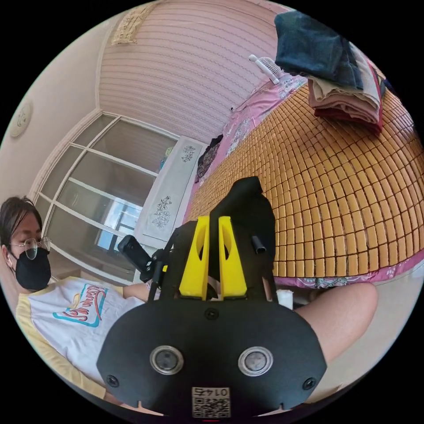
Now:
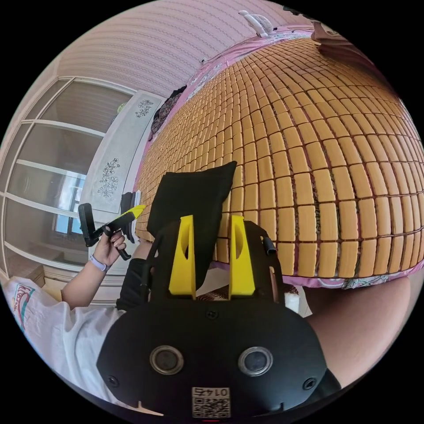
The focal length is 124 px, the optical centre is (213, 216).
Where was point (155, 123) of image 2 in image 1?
[200, 169]
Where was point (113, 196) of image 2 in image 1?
[166, 227]
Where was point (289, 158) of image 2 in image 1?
[286, 220]
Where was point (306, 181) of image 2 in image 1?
[291, 232]
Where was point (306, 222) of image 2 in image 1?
[290, 251]
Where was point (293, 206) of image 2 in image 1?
[285, 244]
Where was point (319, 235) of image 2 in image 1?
[295, 257]
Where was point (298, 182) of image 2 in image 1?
[288, 233]
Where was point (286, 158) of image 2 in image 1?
[285, 221]
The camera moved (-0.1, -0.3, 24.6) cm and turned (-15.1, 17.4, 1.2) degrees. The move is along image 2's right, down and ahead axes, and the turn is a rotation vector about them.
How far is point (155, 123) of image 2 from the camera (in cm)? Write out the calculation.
Same point in image 1: (200, 169)
Lens distortion: too large to triangulate
Depth by eye ≈ 119.8 cm
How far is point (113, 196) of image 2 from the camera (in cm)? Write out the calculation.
Same point in image 1: (166, 227)
Lens distortion: too large to triangulate
Depth by eye ≈ 116.1 cm
